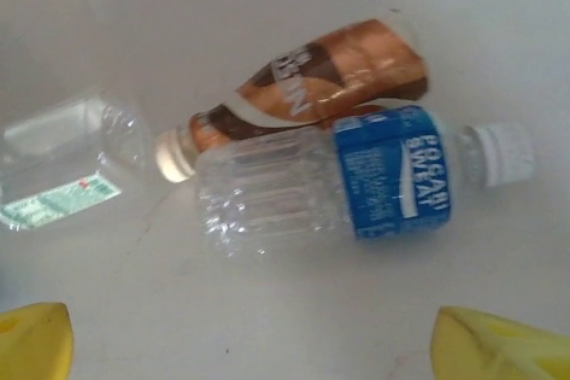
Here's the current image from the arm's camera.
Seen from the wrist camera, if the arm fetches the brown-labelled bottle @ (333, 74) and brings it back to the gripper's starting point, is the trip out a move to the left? no
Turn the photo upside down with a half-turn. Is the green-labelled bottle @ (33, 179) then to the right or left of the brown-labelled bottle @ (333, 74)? right
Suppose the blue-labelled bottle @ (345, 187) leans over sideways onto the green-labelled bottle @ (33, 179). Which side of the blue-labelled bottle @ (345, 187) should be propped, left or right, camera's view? left
